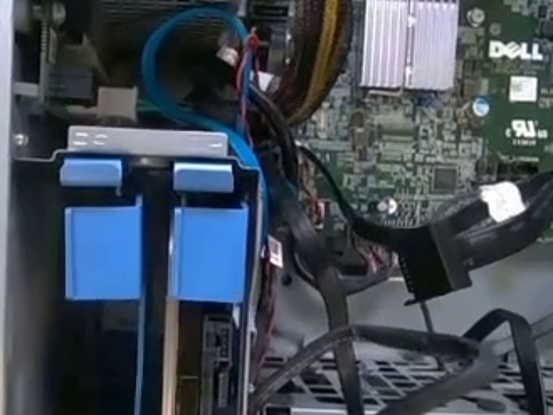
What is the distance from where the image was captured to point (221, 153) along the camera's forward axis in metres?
0.186

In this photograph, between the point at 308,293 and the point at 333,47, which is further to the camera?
the point at 308,293

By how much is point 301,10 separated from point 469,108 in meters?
0.122

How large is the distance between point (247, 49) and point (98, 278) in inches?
3.93

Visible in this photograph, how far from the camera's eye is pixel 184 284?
18.3 centimetres

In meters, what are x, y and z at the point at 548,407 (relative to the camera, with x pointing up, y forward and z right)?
(-0.080, 0.275, 0.107)

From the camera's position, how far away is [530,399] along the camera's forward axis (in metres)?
0.264

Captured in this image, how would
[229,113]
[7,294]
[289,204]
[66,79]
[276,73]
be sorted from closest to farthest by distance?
[7,294] → [66,79] → [289,204] → [229,113] → [276,73]

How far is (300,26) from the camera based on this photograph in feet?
0.828

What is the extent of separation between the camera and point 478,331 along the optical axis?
310 mm

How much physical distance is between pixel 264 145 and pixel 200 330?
0.091 m

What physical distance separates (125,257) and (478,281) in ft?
0.735

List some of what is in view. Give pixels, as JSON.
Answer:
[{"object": "loose black wire connector", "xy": [429, 267]}]

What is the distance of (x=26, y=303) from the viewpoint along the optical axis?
0.198 meters

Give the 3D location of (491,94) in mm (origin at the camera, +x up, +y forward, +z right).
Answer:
(53, 340, 102)

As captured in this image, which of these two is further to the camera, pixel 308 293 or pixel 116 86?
pixel 308 293

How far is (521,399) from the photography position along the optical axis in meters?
0.282

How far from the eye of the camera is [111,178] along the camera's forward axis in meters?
0.177
